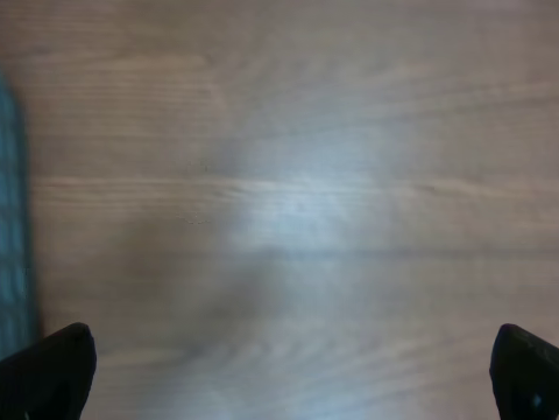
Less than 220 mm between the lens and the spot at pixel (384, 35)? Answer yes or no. no
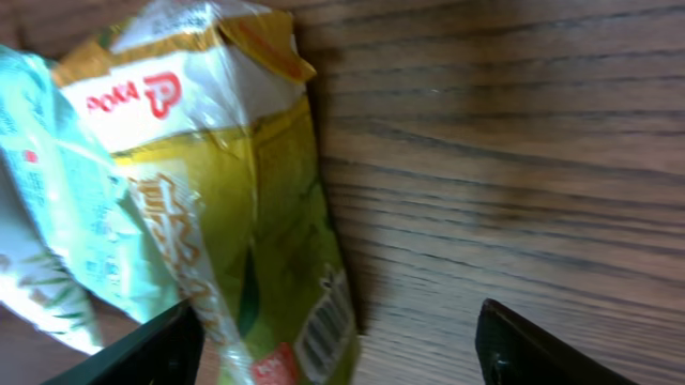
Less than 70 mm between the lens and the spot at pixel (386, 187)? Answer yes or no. no
